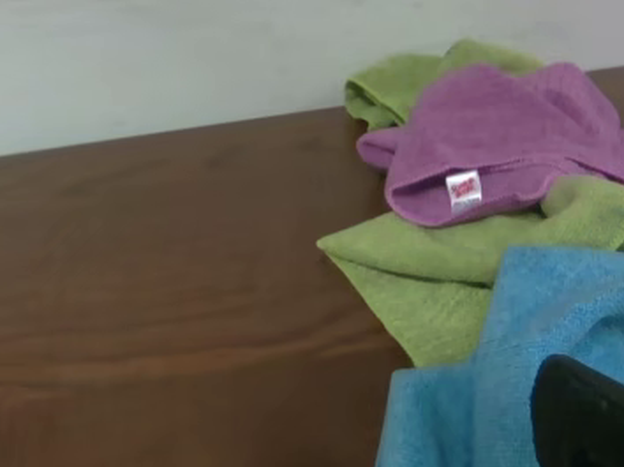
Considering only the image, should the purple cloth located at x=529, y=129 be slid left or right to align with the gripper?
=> left
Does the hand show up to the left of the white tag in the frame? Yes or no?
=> yes
